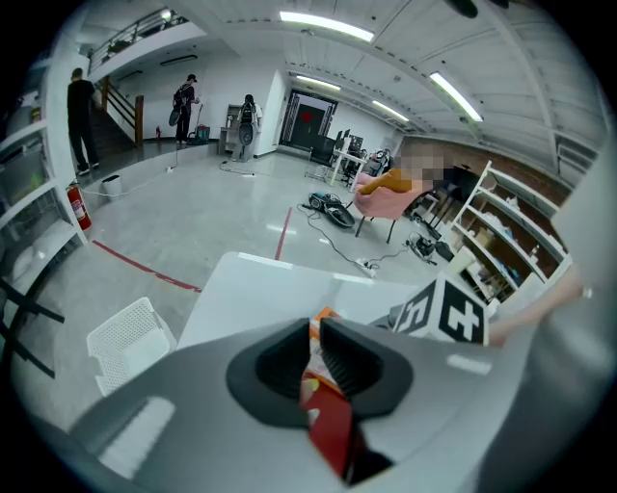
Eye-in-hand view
* **camera-nearest of the spot at <389, 287> and the spot at <374, 240>:** The spot at <389, 287>.
* **camera-nearest of the spot at <383, 220> and the spot at <272, 155>:** The spot at <383, 220>.
* **camera-nearest of the spot at <264, 121> and the spot at <323, 112>:** The spot at <264, 121>.
* **the spot at <333, 133> camera distance:** 456 cm.
